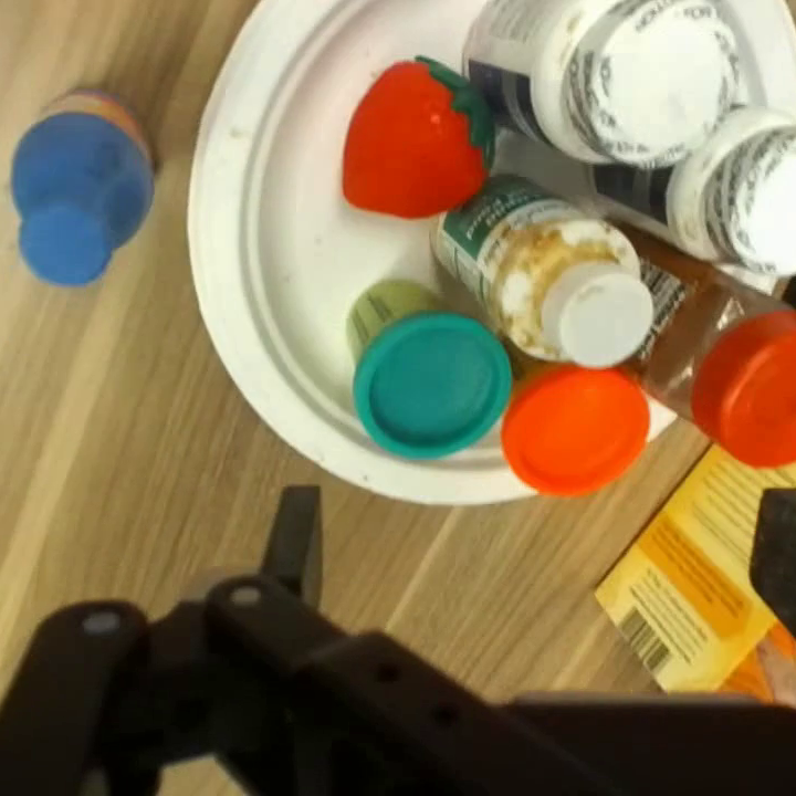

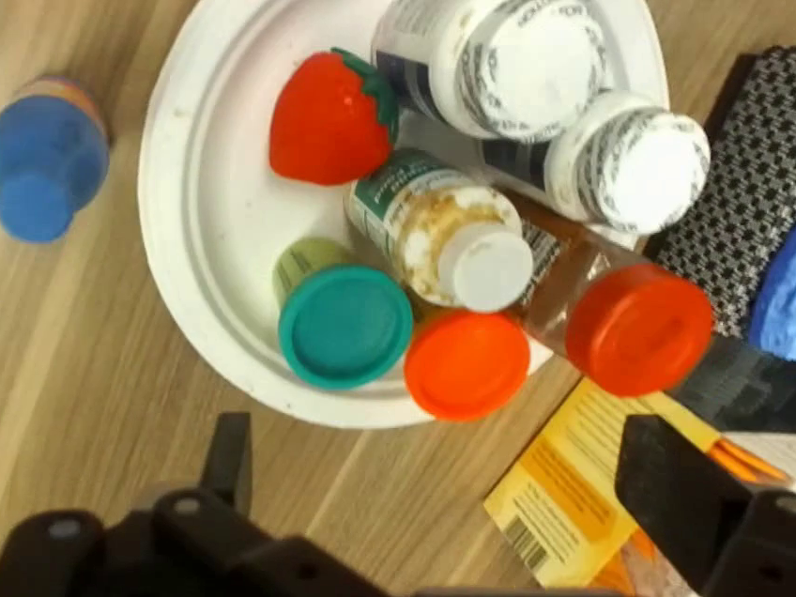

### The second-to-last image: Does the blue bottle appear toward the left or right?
left

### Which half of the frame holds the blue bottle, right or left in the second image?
left

